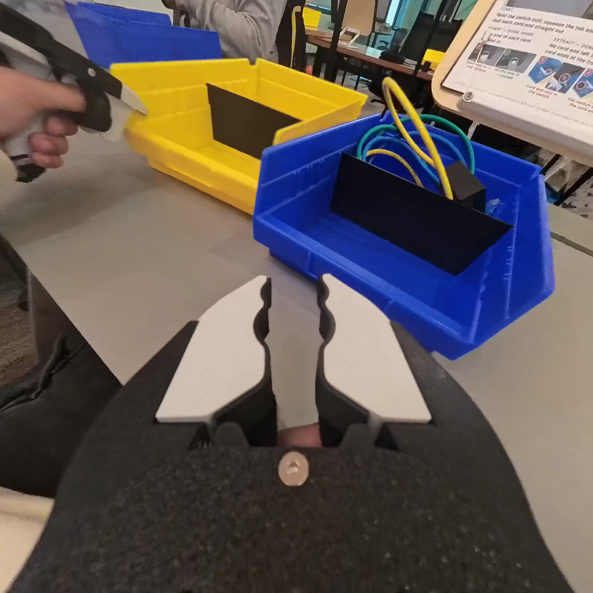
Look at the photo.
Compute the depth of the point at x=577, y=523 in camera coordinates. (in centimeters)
roughly 16.0 centimeters
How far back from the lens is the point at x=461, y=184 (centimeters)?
roughly 25.9 centimeters
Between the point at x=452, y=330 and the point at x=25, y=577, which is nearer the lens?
the point at x=25, y=577
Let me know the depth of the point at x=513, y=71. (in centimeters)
roughly 35.9 centimeters
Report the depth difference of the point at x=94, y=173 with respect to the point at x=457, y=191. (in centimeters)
roughly 5.4 centimeters
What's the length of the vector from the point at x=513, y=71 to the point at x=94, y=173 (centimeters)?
roughly 59.4 centimeters
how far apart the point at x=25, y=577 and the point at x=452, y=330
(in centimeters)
roughly 20.9 centimeters
